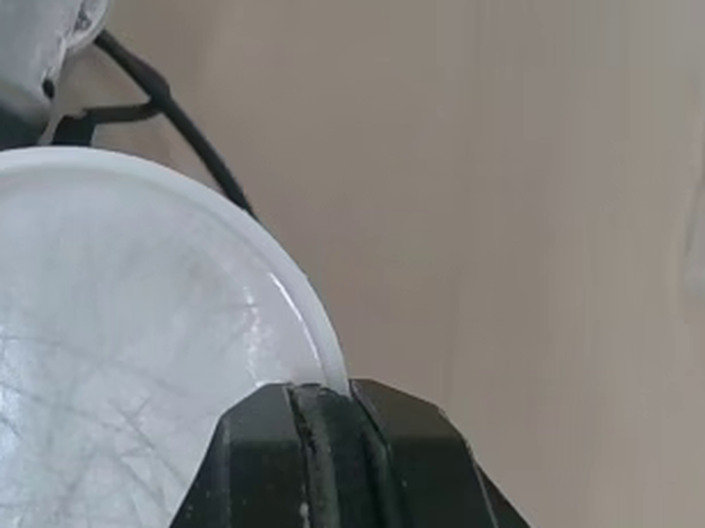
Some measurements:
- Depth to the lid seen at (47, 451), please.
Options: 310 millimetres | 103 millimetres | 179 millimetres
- 103 millimetres
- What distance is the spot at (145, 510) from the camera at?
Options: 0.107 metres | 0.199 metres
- 0.107 metres
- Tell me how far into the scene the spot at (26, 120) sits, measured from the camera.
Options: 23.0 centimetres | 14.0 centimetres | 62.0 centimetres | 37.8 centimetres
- 23.0 centimetres
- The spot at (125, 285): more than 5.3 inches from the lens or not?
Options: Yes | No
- No
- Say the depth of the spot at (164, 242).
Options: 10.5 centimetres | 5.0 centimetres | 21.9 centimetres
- 10.5 centimetres
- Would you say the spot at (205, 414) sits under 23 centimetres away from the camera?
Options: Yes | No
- Yes
